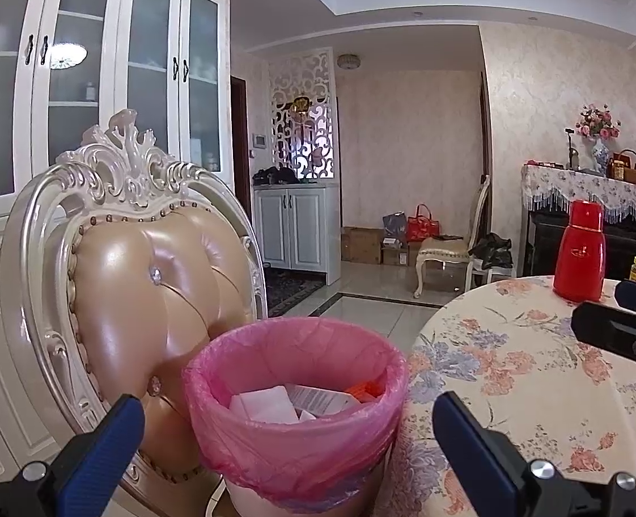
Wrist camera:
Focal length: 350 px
- Depth reading at the surface at x=255, y=206? (in cm) Answer in JSON.
- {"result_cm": 355}
- Assess if the surface at x=34, y=209 is at a larger distance from the camera than the surface at x=219, y=165. Answer in JSON.
- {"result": false}
- What's the distance to the surface at x=562, y=156 from the camera position? (in cm) Answer in JSON.
- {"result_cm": 226}
- Need depth of the surface at x=347, y=219 from the camera. (in cm) Answer in JSON.
- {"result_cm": 454}
- whether the surface at x=388, y=16 is farther from the viewer than the surface at x=137, y=190
Answer in JSON.
- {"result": true}
- Measure the surface at x=255, y=206 to the surface at x=347, y=219, straight line. (in cm) Answer in JSON.
- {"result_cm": 142}
- Judging from the image, how far is the surface at x=388, y=16 from the surface at x=562, y=156? (in cm) Answer in JSON.
- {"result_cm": 185}
